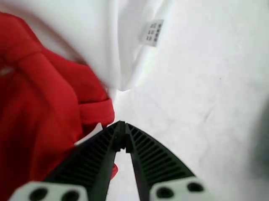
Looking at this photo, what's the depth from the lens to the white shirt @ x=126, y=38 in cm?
11.0 cm

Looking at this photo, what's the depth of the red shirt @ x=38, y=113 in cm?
9.4 cm

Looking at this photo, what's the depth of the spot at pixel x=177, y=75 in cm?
14.2 cm

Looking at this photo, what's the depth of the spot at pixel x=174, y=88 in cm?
14.6 cm

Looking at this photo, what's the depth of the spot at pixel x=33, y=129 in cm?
9.5 cm

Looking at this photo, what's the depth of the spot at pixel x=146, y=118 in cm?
15.8 cm

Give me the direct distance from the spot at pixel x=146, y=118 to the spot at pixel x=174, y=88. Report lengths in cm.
3.4 cm

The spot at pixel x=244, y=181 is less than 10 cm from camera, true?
no

